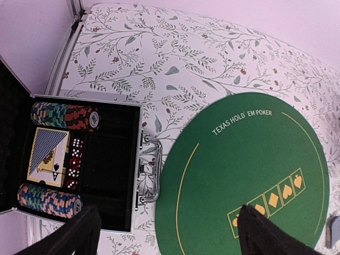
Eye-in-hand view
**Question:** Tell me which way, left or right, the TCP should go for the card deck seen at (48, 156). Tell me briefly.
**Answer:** left

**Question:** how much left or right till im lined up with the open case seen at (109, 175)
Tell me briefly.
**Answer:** Estimate: 9.5 cm to the left.

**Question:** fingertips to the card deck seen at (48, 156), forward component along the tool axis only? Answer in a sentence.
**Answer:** I'd say 13.4 cm.

